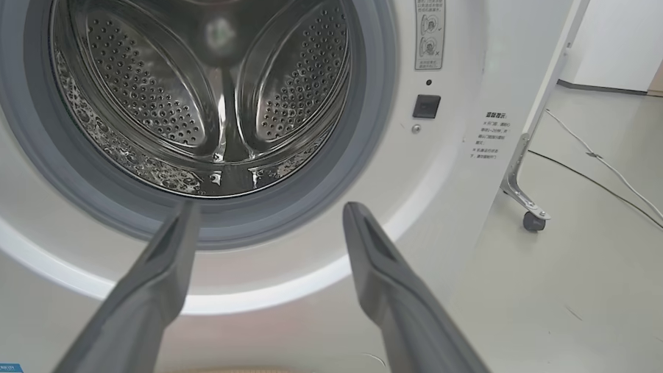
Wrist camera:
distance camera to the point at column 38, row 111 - 9.7 in
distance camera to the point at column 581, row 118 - 81.1 in
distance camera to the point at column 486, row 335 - 28.3 in
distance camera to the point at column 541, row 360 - 27.4 in
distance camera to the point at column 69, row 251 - 12.5 in
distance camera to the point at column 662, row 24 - 104.3 in
